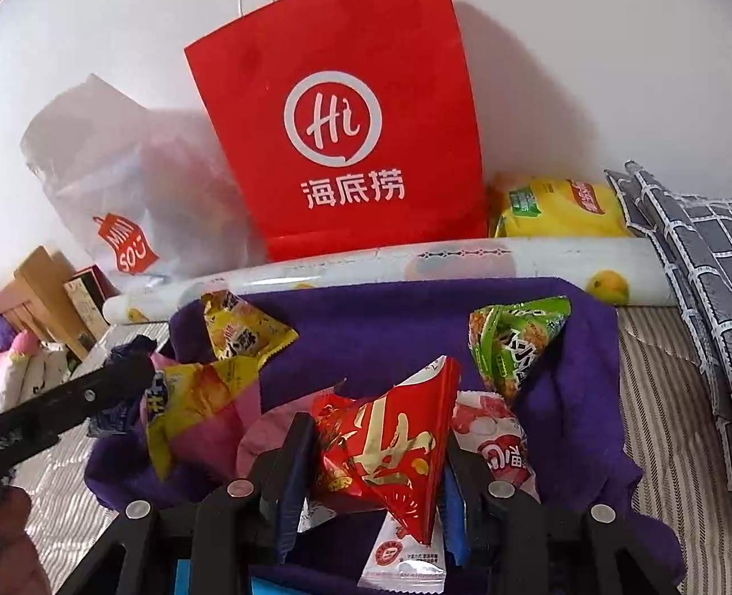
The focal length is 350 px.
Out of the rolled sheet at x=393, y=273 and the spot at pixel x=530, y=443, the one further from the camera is the rolled sheet at x=393, y=273.
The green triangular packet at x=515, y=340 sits 17.5 cm from the camera.
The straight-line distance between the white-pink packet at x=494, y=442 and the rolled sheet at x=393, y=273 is 15.5 cm.
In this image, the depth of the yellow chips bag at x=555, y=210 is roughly 27.6 cm.
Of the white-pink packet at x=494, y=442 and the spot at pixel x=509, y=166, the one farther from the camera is the spot at pixel x=509, y=166.
